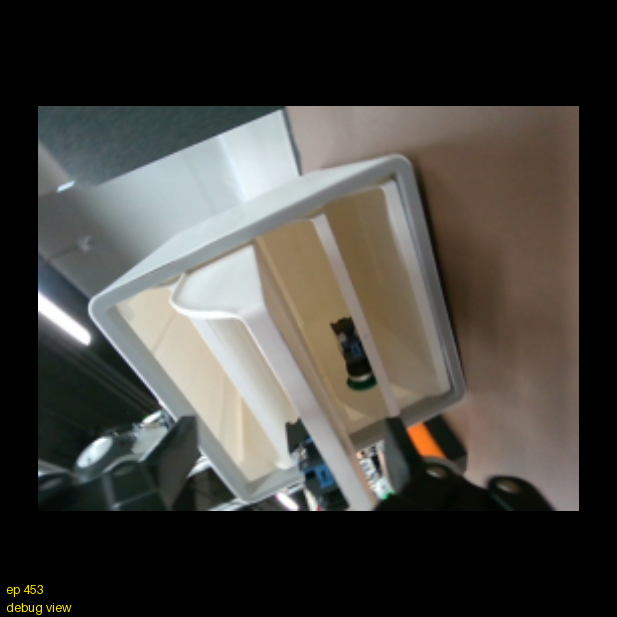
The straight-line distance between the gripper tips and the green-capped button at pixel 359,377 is 8 inches.
